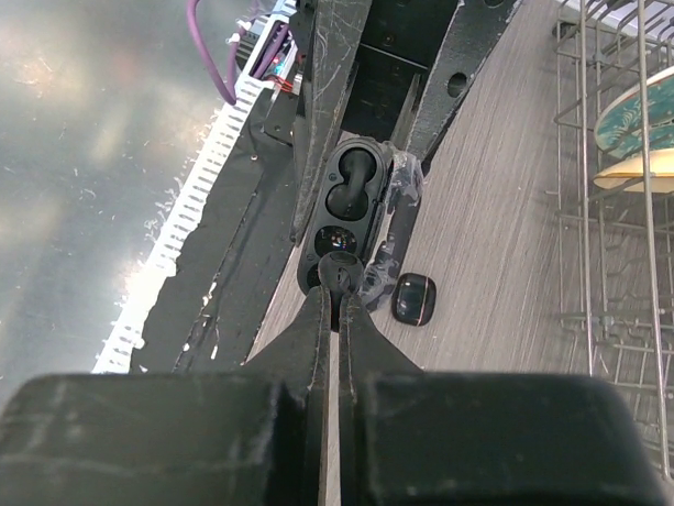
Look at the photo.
The point at (623,377) is at a depth of 47.2 centimeters.
Looking through the camera, the point at (114,147) is about 44.0 centimeters away.
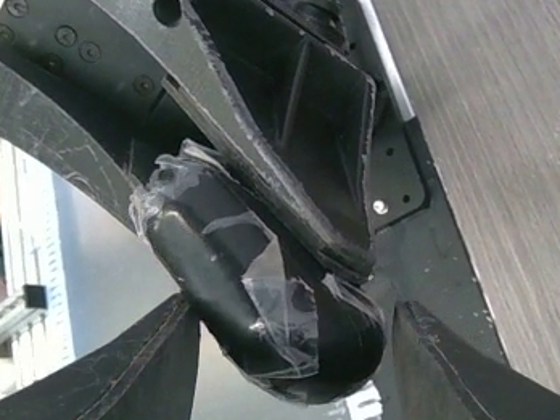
The point at (515,351) is at a depth of 39.1 centimeters.
Looking through the camera, the point at (322,193) is about 14.4 centimeters away.
